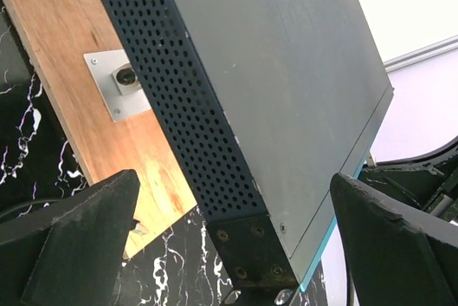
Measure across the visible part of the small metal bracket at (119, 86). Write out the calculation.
Physical size ≈ 10.1 cm
Opposite edges: (103, 51), (133, 115)
Apparent size = √((133 − 103)² + (115 − 51)²) = 71 px
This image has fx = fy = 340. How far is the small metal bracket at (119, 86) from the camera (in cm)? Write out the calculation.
Depth = focal length × physical size / apparent size = 340 × 10.1 / 71 = 48.4 cm
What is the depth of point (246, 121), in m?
0.170
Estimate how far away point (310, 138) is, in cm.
22.7
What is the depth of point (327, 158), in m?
0.241
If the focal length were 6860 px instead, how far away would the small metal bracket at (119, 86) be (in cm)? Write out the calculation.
Depth = focal length × physical size / apparent size = 6860 × 10.1 / 71 = 975.9 cm
